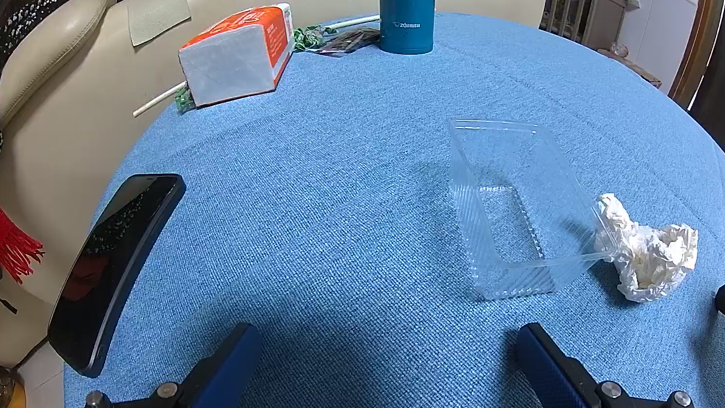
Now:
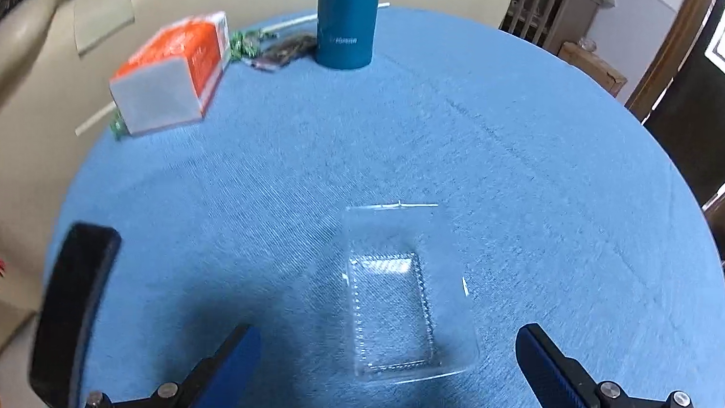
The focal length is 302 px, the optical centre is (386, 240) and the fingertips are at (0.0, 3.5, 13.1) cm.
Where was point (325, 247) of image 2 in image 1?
[422, 178]
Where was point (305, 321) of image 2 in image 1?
[408, 245]
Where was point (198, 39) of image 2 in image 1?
[269, 16]
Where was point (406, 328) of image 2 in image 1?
[518, 253]
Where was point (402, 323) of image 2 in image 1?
[512, 248]
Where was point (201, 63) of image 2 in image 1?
[273, 38]
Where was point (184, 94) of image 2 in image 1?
[258, 61]
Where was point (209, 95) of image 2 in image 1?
[279, 71]
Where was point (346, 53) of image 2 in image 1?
[410, 39]
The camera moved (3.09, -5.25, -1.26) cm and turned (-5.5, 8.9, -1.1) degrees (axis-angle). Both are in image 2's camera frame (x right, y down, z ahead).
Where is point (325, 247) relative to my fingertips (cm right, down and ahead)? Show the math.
Same point in image 1: (422, 178)
Lens distortion: small
Without the rotation = (422, 178) rotated by (5.5, -8.9, 1.1) degrees = (377, 148)
Shift in y = 148 − 247 = -99 px
Pixels from centre = 148 − 240 = -92 px
Depth = (focal length × move down − pixels from centre × move ahead) / shift = (302 × (-5.25) − (-92) × (-1.26)) / (-99) = (-1585.5 − 115.92) / (-99) = -1701.42 / (-99) = 17.2 cm
Right of the camera = (x − centre x) × depth / focal length = (325 − 386) × 17.2 / 302 = -3.5 cm
Down from the camera = (y − centre y) × depth / focal length = (247 − 240) × 17.2 / 302 = 0.4 cm
From the fingertips = (right, down, depth) − fingertips = (-3.5, 0.4, 17.2) − (0.0, 3.5, 13.1) = (-3.5, -3.1, 4.1) cm
Is that point where the fingertips would close? no
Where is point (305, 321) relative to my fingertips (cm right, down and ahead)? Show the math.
Same point in image 1: (408, 245)
Lens distortion: small
Without the rotation = (408, 245) rotated by (5.5, -8.9, 1.1) degrees = (361, 216)
Shift in y = 216 − 321 = -105 px
Pixels from centre = 216 − 240 = -24 px
Depth = (focal length × move down − pixels from centre × move ahead) / shift = (302 × (-5.25) − (-24) × (-1.26)) / (-105) = (-1585.5 − 30.24) / (-105) = -1615.74 / (-105) = 15.4 cm
Right of the camera ≈ -4.3 cm
Down from the camera ≈ 4.3 cm
From the fingertips = (right, down, depth) − fingertips = (-4.3, 4.3, 15.4) − (0.0, 3.5, 13.1) = (-4.3, 0.8, 2.3) cm
Is that point where the fingertips would close? no
